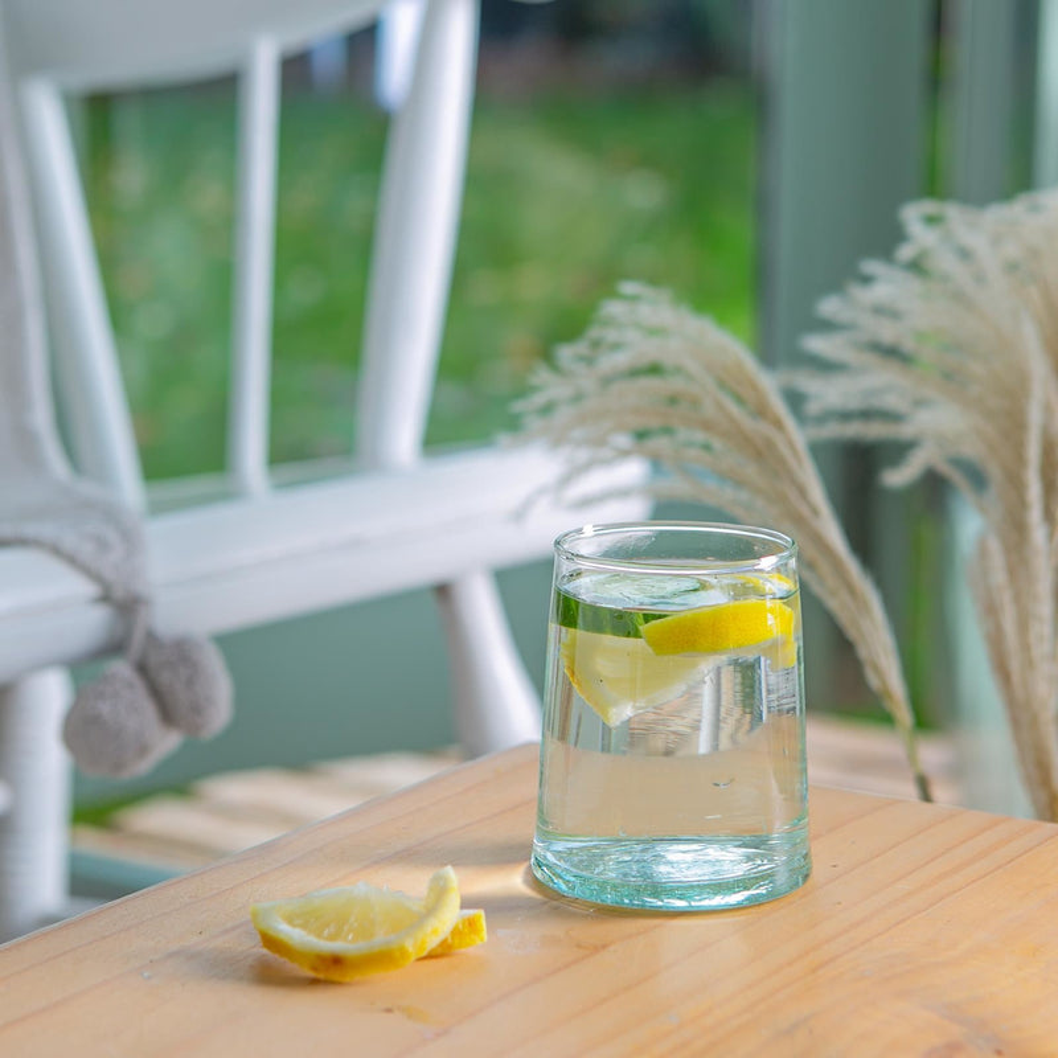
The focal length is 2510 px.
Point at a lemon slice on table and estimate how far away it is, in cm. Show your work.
Pixel: (361, 926)
Edges: (261, 936), (483, 915)
Apparent size = sqrt((483 - 261)^2 + (936 - 915)^2) = 223 px
Physical size: about 5.4 cm
Distance from the camera = focal length * physical size / apparent size = 2510 * 5.4 / 223 = 60.8 cm
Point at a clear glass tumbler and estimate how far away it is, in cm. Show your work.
Pixel: (672, 718)
Edges: (669, 909), (677, 523)
Apparent size = sqrt((677 - 669)^2 + (909 - 523)^2) = 386 px
Physical size: about 10.0 cm
Distance from the camera = focal length * physical size / apparent size = 2510 * 10.0 / 386 = 65.0 cm
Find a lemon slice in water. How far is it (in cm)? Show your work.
Pixel: (671, 652)
Edges: (570, 681), (795, 618)
Apparent size = sqrt((795 - 570)^2 + (681 - 618)^2) = 234 px
Physical size: about 6.0 cm
Distance from the camera = focal length * physical size / apparent size = 2510 * 6.0 / 234 = 64.4 cm
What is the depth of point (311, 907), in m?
0.615
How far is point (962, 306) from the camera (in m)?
0.907
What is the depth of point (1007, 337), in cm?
88.7
